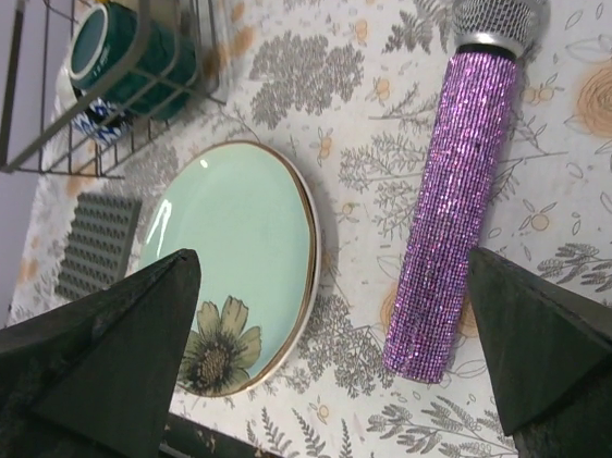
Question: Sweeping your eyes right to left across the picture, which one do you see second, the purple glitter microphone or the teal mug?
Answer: the teal mug

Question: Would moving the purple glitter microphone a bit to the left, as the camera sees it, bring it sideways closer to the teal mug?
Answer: yes

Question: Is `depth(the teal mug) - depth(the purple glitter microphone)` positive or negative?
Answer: positive

